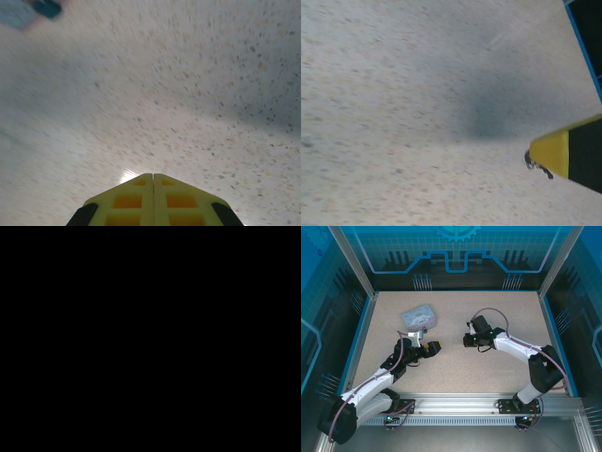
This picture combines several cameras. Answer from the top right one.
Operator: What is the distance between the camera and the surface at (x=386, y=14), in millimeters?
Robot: 331 millimeters
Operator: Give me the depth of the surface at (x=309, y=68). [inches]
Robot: 10 inches
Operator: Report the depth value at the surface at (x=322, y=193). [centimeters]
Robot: 22 centimeters
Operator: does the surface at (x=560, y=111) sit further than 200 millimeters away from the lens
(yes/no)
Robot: yes
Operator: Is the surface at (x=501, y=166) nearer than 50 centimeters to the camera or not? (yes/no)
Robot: yes
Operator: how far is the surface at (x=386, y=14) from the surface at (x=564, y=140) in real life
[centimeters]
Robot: 22 centimeters
